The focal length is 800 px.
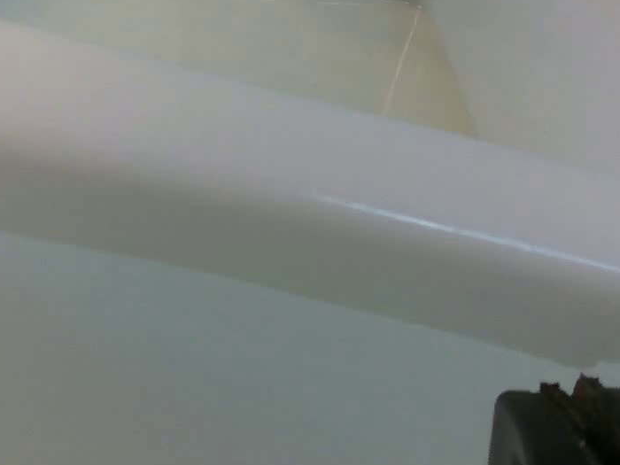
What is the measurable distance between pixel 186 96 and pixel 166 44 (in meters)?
0.34

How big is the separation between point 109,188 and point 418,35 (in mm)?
465

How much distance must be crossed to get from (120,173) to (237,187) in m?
0.02

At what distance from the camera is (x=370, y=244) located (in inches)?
5.04

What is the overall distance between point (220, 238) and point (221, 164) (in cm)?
1.3

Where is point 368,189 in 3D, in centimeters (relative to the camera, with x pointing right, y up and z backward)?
(0.9, 0.7, -12.8)

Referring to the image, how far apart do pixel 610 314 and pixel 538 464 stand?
5.4 cm

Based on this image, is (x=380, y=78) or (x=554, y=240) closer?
(x=554, y=240)

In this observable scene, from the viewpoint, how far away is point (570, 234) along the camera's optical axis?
0.455 ft

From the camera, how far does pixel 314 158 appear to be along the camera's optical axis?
12.8cm

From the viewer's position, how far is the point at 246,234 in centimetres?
12.5

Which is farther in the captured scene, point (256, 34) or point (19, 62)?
point (256, 34)

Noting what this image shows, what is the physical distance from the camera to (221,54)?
0.46m

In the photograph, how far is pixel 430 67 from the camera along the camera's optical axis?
518 millimetres

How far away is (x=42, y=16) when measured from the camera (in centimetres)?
43.2

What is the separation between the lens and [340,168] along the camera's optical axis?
12.8cm

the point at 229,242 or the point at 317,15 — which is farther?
the point at 317,15

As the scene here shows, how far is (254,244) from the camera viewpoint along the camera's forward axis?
0.13 m

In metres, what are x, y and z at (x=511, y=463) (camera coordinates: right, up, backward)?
(0.027, -0.031, -0.108)

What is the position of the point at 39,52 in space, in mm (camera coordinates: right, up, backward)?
(-41, 28, -121)

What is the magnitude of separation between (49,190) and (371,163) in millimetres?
51
